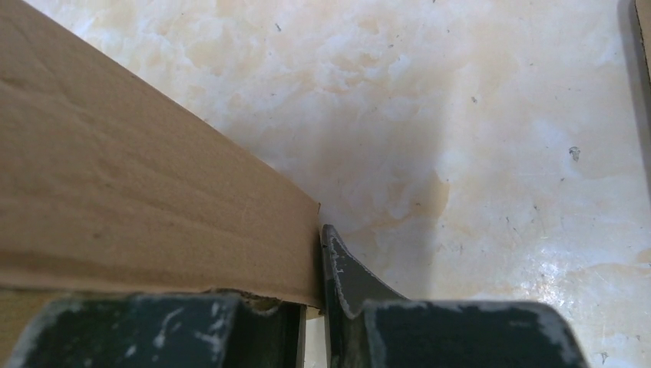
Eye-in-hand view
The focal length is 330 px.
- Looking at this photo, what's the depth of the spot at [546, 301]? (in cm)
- Depth: 12.7 centimeters.
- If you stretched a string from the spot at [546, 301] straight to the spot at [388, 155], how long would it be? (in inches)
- 3.4 inches
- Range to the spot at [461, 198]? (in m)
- The camera is 0.142 meters from the spot at [461, 198].
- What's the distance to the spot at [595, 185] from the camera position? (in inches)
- Looks like 5.0 inches.
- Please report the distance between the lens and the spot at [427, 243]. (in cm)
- 14.5 centimeters or so.
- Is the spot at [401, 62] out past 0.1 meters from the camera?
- Yes.
